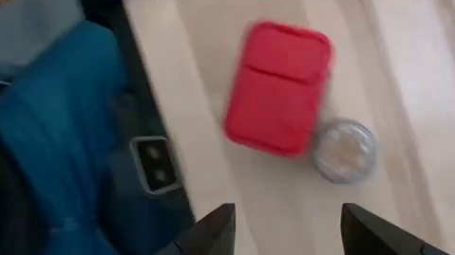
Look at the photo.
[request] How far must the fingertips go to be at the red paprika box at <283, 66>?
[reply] 82 mm away.
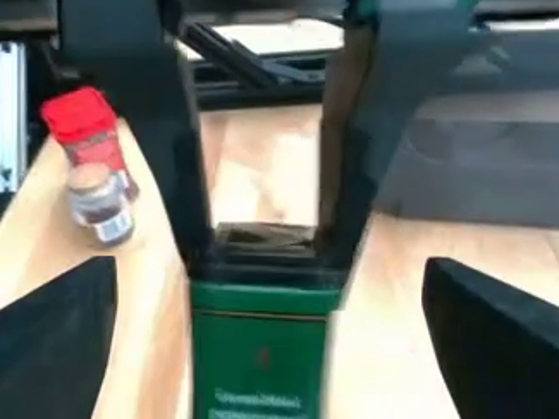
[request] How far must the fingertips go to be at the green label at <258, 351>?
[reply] 20 mm away.
